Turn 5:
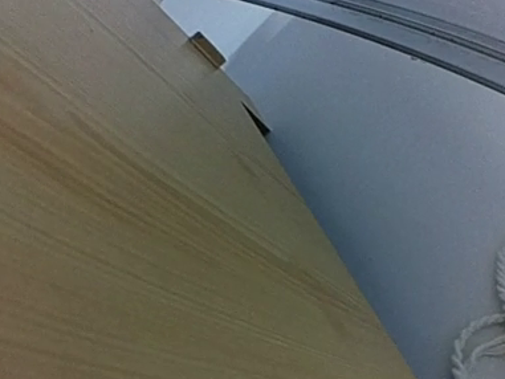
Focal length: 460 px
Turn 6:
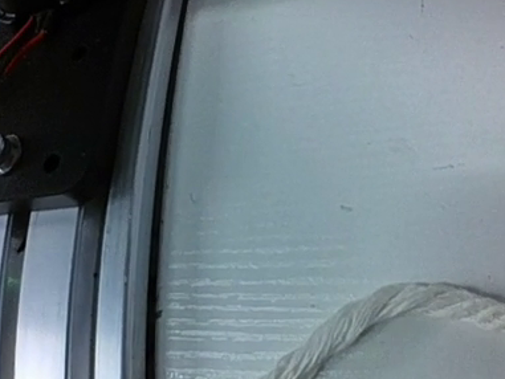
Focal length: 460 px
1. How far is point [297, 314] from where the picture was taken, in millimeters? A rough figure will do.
112 millimetres.
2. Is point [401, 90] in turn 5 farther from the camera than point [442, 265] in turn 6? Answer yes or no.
Yes.
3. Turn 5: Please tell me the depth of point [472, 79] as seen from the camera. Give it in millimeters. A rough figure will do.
305 millimetres.
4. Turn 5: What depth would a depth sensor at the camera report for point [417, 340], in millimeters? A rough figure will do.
242 millimetres.
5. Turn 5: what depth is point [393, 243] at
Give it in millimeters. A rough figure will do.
281 millimetres.
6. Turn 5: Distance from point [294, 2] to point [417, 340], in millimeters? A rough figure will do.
382 millimetres.
